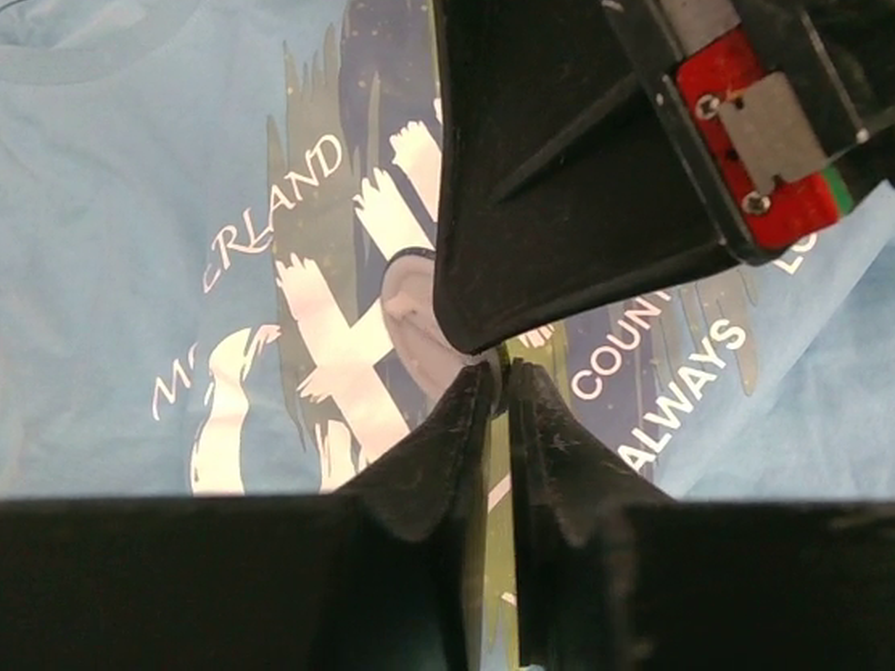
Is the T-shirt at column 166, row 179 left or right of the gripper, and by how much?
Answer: That's 0.162 meters to the left.
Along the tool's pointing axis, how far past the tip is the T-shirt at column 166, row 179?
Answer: I'd say 0.164 meters.
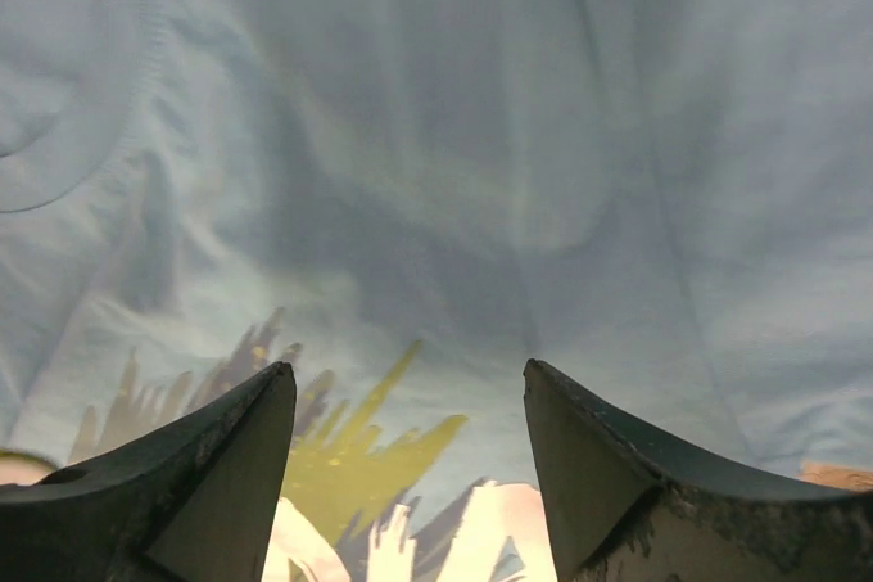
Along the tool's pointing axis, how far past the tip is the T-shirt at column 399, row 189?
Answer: I'd say 0.048 meters.
